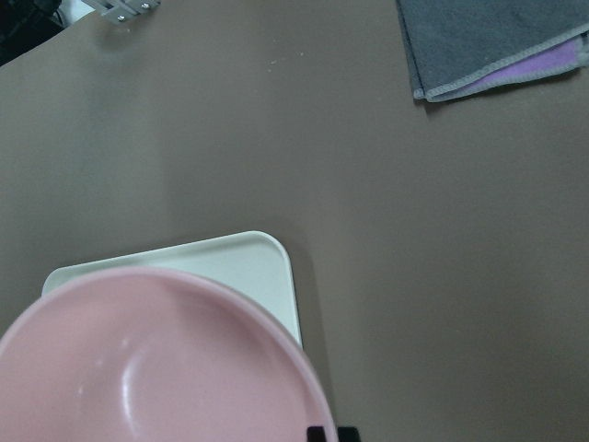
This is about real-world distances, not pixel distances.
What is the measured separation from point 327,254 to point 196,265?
0.13 meters

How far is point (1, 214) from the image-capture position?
0.53m

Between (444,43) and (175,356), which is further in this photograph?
(444,43)

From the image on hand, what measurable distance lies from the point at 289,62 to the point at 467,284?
0.24m

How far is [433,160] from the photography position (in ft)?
1.07

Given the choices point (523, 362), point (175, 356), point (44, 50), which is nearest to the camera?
point (175, 356)

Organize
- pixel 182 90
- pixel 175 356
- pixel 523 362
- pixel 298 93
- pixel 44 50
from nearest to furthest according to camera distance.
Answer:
pixel 175 356
pixel 523 362
pixel 298 93
pixel 182 90
pixel 44 50

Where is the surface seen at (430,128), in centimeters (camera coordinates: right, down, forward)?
(10.4, -7.0, 32.8)

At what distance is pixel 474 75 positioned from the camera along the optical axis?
310 millimetres

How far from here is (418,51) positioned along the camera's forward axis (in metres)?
0.33

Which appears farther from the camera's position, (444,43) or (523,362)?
(444,43)

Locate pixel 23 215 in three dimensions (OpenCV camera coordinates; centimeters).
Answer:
(-32.8, -0.4, 51.2)

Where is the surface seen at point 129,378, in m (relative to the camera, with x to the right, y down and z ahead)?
(-0.077, 0.073, 0.196)

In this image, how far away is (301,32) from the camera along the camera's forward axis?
0.38 m

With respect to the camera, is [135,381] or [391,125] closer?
[135,381]

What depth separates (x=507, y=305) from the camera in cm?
29.8

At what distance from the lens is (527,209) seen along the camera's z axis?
297 mm

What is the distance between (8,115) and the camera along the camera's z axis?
1.764ft

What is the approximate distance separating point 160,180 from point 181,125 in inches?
2.31

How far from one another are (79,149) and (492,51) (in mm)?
427

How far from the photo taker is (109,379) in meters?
0.20

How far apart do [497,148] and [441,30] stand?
0.10 meters

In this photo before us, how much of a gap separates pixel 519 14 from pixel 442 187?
132mm
